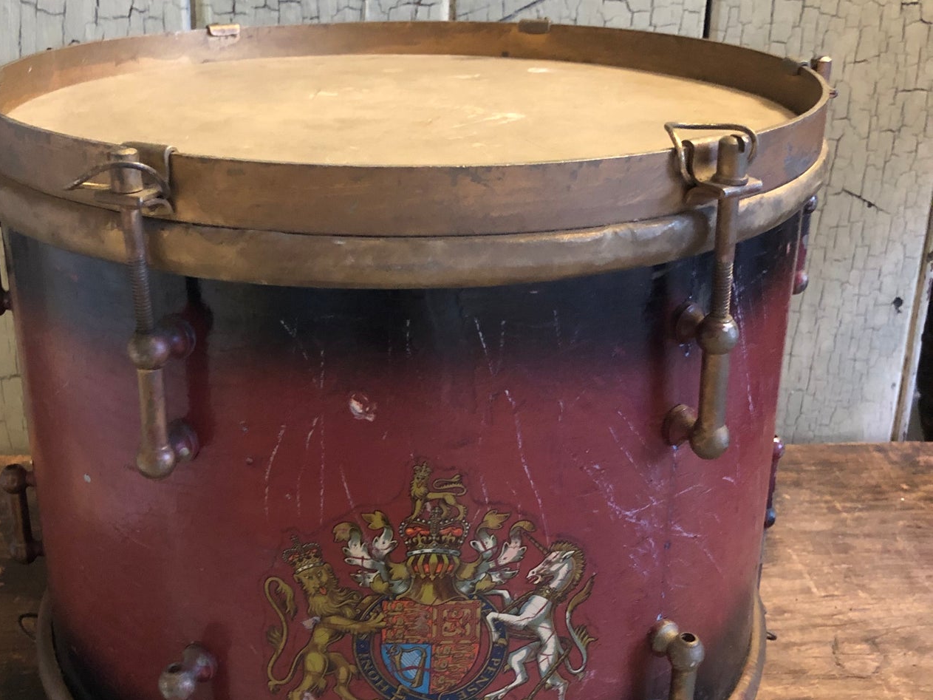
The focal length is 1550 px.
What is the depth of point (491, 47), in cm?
98.6
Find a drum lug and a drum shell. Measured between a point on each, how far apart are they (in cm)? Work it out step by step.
Drum lug: at (719, 313), depth ≈ 65.5 cm
Drum shell: at (350, 460), depth ≈ 67.0 cm
Gap across the image ≈ 16.9 cm
Depth gap = 67.0 - 65.5 = 1.5 cm
Distance = sqrt(gap across the image^2 + depth gap^2) = sqrt(16.9^2 + 1.5^2) = 17.0 cm
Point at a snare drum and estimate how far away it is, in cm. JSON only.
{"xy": [401, 435], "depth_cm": 66.6}
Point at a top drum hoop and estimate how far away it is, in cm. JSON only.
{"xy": [404, 193], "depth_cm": 62.2}
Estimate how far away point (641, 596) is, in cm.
72.4
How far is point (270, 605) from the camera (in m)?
0.701
